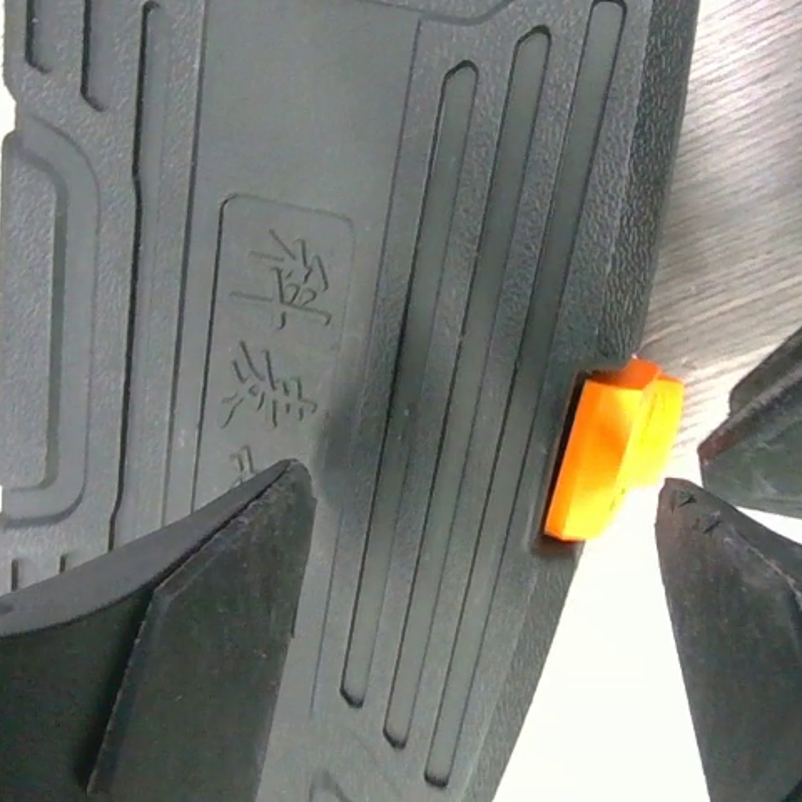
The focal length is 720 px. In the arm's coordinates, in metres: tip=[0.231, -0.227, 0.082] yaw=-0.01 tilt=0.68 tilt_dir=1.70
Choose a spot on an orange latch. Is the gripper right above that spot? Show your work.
Orange latch: pixel (630, 400)
Going straight down, the gripper lands at: (482, 486)
Error right in the picture ≈ 0.031 m
Error up in the picture ≈ 0.019 m
Picture right, in the arm's axes = (cos(yaw), sin(yaw)) = (cos(-0.01), sin(-0.01)) = (1.000, -0.010)
Picture up, in the arm's axes = (-sin(yaw), cos(yaw)) = (0.010, 1.000)
Move = error right * picture right + error up * picture up = 0.031 * (1.000, -0.010) + 0.019 * (0.010, 1.000) = (0.031, 0.019) m
New position = tip + move = (0.231, -0.227) + (0.031, 0.019) = (0.262, -0.208) m
Length of the move = sqrt(0.031^2 + 0.019^2) = 0.036 m
Lined up (within 0.02 m)? 0.036 >= 0.02, so no
